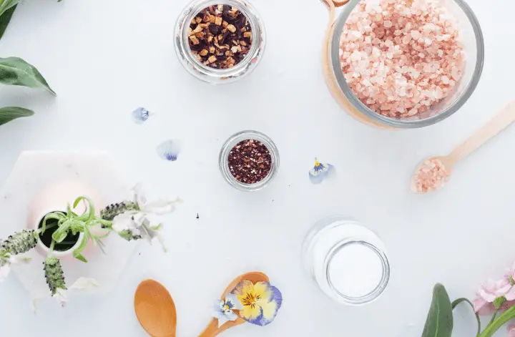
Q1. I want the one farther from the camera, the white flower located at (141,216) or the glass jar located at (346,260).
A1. glass jar

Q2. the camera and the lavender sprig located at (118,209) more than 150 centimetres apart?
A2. Nope

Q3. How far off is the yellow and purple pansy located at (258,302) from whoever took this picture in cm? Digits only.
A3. 73.0

